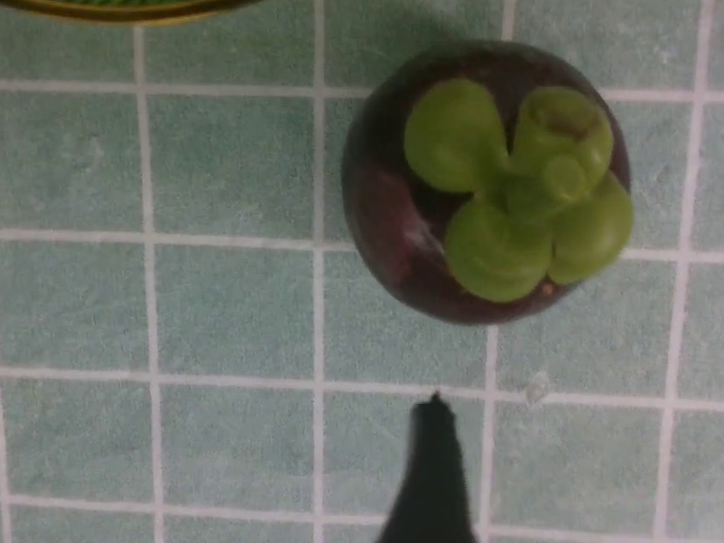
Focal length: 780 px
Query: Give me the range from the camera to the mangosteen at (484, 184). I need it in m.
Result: 0.150 meters
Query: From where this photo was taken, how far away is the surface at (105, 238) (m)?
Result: 0.214 meters
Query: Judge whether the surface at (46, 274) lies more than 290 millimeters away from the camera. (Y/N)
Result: N
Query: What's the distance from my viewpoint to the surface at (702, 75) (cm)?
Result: 20.2 centimeters
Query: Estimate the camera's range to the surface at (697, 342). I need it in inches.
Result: 8.5 inches
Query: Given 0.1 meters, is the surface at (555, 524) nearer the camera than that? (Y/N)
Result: N
